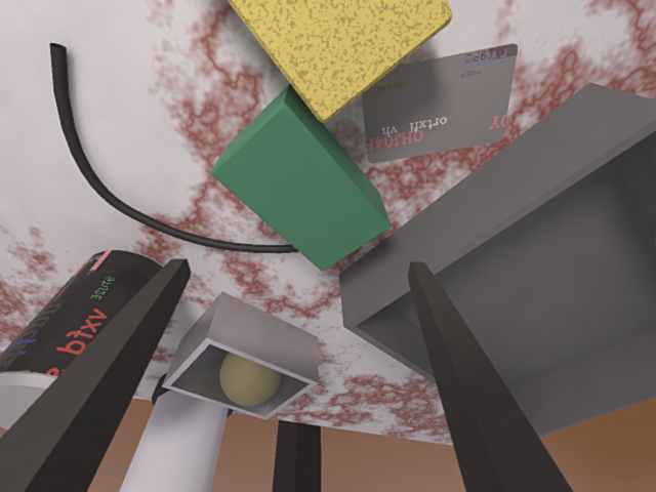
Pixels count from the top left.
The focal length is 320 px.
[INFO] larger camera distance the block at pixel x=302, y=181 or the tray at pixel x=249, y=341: The tray
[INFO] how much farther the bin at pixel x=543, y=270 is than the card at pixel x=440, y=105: 0.08m
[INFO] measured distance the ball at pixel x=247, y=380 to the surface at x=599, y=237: 0.31m
